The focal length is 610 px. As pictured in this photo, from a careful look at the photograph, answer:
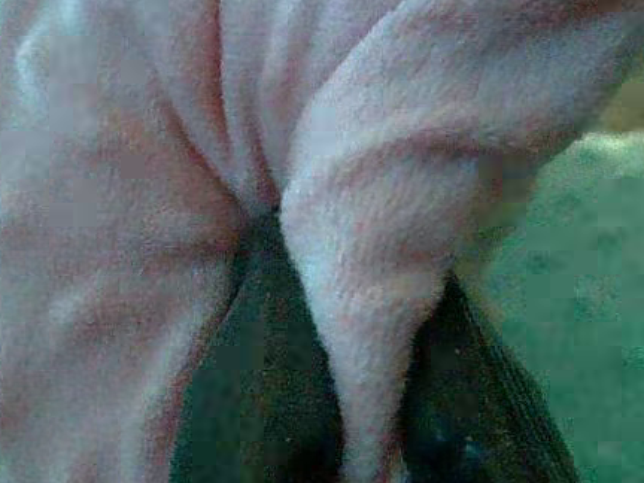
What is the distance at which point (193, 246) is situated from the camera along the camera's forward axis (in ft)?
0.304

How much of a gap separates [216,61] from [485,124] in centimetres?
4.6

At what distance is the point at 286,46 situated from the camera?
0.084 m

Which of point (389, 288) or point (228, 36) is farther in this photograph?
point (228, 36)

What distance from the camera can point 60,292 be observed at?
92 millimetres

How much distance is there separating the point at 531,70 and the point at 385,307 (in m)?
0.032

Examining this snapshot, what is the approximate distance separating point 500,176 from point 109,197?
0.058m

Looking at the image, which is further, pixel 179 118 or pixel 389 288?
pixel 179 118

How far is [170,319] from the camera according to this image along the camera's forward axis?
9.0 cm

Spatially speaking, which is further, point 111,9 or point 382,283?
point 111,9

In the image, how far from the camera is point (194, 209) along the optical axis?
0.094m

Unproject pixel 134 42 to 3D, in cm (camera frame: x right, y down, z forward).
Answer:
(-3.0, -3.2, 9.5)

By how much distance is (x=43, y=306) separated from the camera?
92 millimetres

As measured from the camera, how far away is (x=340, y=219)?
0.066 meters

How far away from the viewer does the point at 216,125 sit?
96 mm

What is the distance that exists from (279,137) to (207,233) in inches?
0.73

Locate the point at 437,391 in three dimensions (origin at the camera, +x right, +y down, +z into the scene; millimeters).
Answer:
(12, 15, 64)

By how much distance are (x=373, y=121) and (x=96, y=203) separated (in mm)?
49

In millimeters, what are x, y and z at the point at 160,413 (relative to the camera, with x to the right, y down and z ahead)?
(-23, 24, 86)

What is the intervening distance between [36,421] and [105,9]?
0.066 m

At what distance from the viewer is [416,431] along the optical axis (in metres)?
0.064
